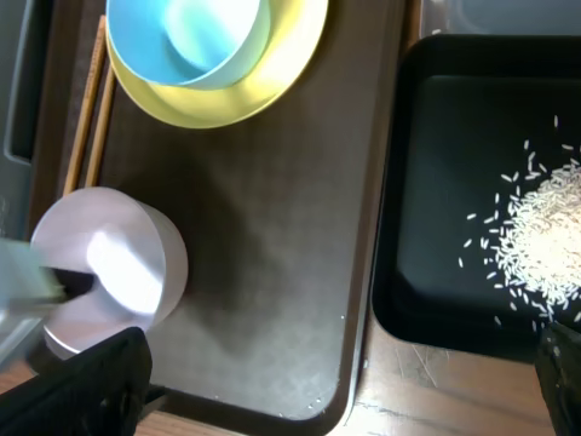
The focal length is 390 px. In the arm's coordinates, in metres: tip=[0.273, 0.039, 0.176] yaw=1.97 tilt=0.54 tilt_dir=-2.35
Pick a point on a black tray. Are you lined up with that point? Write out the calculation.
Black tray: pixel (485, 90)
Where the gripper would land: (394, 283)
Offset right in the image ≈ 0.062 m
Offset up in the image ≈ 0.132 m
Image right, in the arm's axes = (cos(yaw), sin(yaw)) = (cos(1.97), sin(1.97)) = (-0.389, 0.921)
Image up, in the arm's axes = (-sin(yaw), cos(yaw)) = (-0.921, -0.389)
Move = offset right · image right + offset up · image up = 0.062 · (-0.389, 0.921) + 0.132 · (-0.921, -0.389) = (-0.146, 0.006) m
New position = tip + move = (0.273, 0.039) + (-0.146, 0.006) = (0.127, 0.045) m
Distance to move = √((-0.146)² + 0.006²) = 0.146 m
Lined up (within 0.02 m)? 0.146 ≥ 0.02, so no
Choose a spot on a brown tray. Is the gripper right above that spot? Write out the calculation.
Brown tray: pixel (262, 185)
Where the gripper would land: (394, 283)
Offset right in the image ≈ -0.100 m
Offset up in the image ≈ 0.071 m
Image right, in the arm's axes = (cos(yaw), sin(yaw)) = (cos(1.97), sin(1.97)) = (-0.389, 0.921)
Image up, in the arm's axes = (-sin(yaw), cos(yaw)) = (-0.921, -0.389)
Move = offset right · image right + offset up · image up = -0.100 · (-0.389, 0.921) + 0.071 · (-0.921, -0.389) = (-0.026, -0.120) m
New position = tip + move = (0.273, 0.039) + (-0.026, -0.120) = (0.247, -0.081) m
Distance to move = √((-0.026)² + (-0.120)²) = 0.123 m
Lined up (within 0.02 m)? 0.123 ≥ 0.02, so no
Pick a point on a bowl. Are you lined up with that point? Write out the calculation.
Bowl: pixel (189, 42)
Where the gripper would land: (394, 283)
Offset right in the image ≈ -0.160 m
Offset up in the image ≈ 0.186 m
Image right, in the arm's axes = (cos(yaw), sin(yaw)) = (cos(1.97), sin(1.97)) = (-0.389, 0.921)
Image up, in the arm's axes = (-sin(yaw), cos(yaw)) = (-0.921, -0.389)
Move = offset right · image right + offset up · image up = -0.160 · (-0.389, 0.921) + 0.186 · (-0.921, -0.389) = (-0.109, -0.220) m
New position = tip + move = (0.273, 0.039) + (-0.109, -0.220) = (0.164, -0.181) m
Distance to move = √((-0.109)² + (-0.220)²) = 0.246 m
Lined up (within 0.02 m)? 0.246 ≥ 0.02, so no
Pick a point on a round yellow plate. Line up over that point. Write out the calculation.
Round yellow plate: pixel (189, 108)
Where the gripper would land: (394, 283)
Offset right in the image ≈ -0.160 m
Offset up in the image ≈ 0.133 m
Image right, in the arm's axes = (cos(yaw), sin(yaw)) = (cos(1.97), sin(1.97)) = (-0.389, 0.921)
Image up, in the arm's axes = (-sin(yaw), cos(yaw)) = (-0.921, -0.389)
Move = offset right · image right + offset up · image up = -0.160 · (-0.389, 0.921) + 0.133 · (-0.921, -0.389) = (-0.060, -0.199) m
New position = tip + move = (0.273, 0.039) + (-0.060, -0.199) = (0.213, -0.160) m
Distance to move = √((-0.060)² + (-0.199)²) = 0.208 m
Lined up to begin with (within 0.02 m)? 0.208 ≥ 0.02, so no
